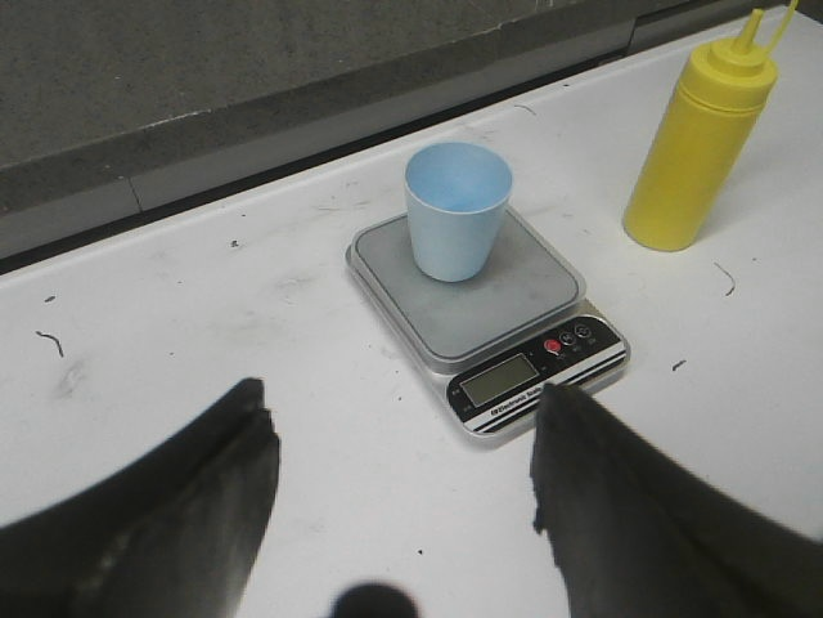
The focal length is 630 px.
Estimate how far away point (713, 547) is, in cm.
6.8
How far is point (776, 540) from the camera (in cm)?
6.9
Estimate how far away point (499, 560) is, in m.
0.378
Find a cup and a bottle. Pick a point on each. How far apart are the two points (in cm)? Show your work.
Cup: at (458, 183), depth: about 46.1 cm
Bottle: at (727, 80), depth: about 43.8 cm
Gap across the image: about 19.5 cm
Depth gap = 46.1 - 43.8 = 2.3 cm
Straight-line distance = sqrt(gap across the image^2 + depth gap^2) = sqrt(19.5^2 + 2.3^2) = 19.6 cm
